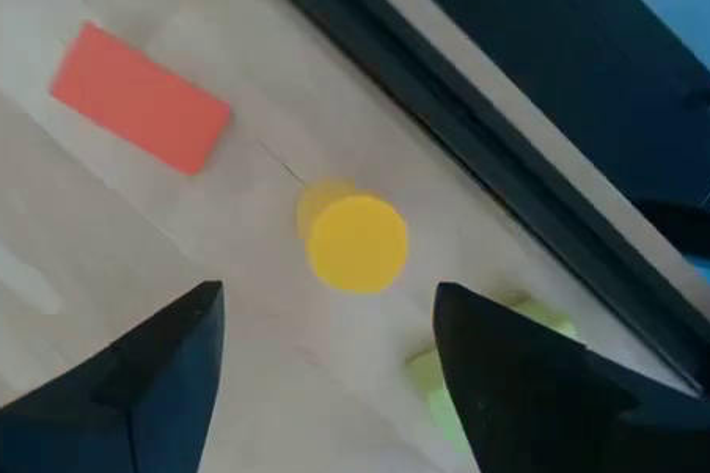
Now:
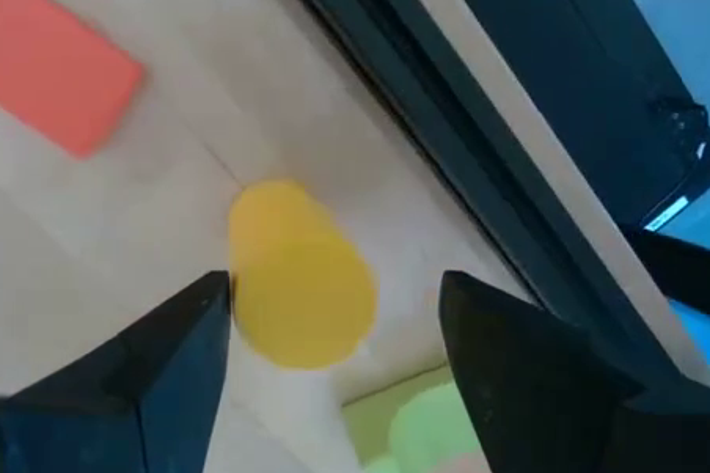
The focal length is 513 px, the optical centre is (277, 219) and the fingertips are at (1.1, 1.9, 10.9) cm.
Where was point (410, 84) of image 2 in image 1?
[423, 94]
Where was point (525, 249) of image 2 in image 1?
[549, 225]
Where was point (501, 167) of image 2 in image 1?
[511, 154]
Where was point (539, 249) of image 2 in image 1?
[562, 225]
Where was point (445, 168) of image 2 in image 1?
[468, 162]
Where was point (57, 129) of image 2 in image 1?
[176, 157]
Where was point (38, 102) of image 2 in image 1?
[162, 139]
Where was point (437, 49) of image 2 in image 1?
[437, 63]
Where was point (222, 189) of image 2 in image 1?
[291, 189]
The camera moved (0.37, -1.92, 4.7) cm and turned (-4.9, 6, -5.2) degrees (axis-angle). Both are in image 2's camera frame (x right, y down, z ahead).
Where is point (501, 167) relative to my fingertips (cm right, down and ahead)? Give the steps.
In image 1: (511, 154)
Lens distortion: small
Without the rotation = (511, 154) rotated by (4.9, -6, 5.2) degrees = (458, 131)
Parallax in x = 458 − 501 = -43 px
Pixels from centre = 458 − 277 = 181 px
Depth = (focal length × move right − pixels from centre × move ahead) / parallax = (513 × 0.37 − 181 × 4.7) / (-43) = (189.81 − 850.7) / (-43) = -660.89 / (-43) = 15.4 cm
Right of the camera = (x − centre x) × depth / focal length = (501 − 277) × 15.4 / 513 = 6.7 cm
Down from the camera = (y − centre y) × depth / focal length = (167 − 219) × 15.4 / 513 = -1.6 cm
From the fingertips = (right, down, depth) − fingertips = (6.7, -1.6, 15.4) − (1.1, 1.9, 10.9) = (5.6, -3.5, 4.5) cm
If I closed now, would that point be between the fingertips? no
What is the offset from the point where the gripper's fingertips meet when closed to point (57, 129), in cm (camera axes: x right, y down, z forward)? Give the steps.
In image 1: (176, 157)
Lens distortion: small
Without the rotation = (176, 157) rotated by (4.9, -6, 5.2) degrees = (125, 98)
Parallax in x = 125 − 57 = 68 px
Pixels from centre = 125 − 277 = -152 px
Depth = (focal length × move right − pixels from centre × move ahead) / parallax = (513 × 0.37 − (-152) × 4.7) / 68 = (189.81 − (-714.4)) / 68 = 904.21 / 68 = 13.3 cm
Right of the camera = (x − centre x) × depth / focal length = (57 − 277) × 13.3 / 513 = -5.7 cm
Down from the camera = (y − centre y) × depth / focal length = (129 − 219) × 13.3 / 513 = -2.3 cm
From the fingertips = (right, down, depth) − fingertips = (-5.7, -2.3, 13.3) − (1.1, 1.9, 10.9) = (-6.8, -4.2, 2.4) cm
If I closed now, would that point be between the fingertips? no
